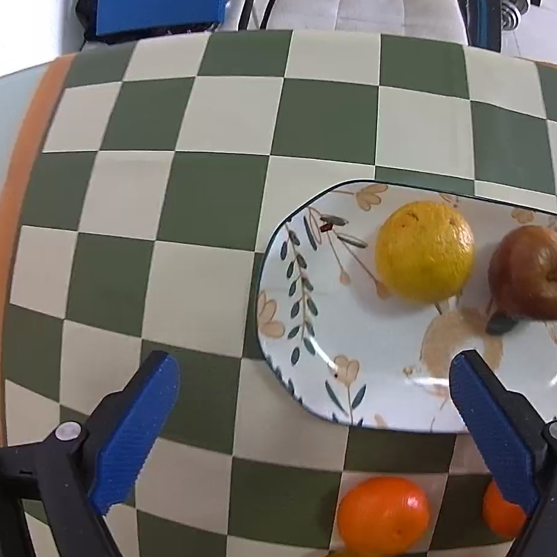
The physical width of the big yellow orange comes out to 59 mm.
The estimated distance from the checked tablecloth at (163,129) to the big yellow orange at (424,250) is 230 mm.
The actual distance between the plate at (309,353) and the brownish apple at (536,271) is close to 151 mm.
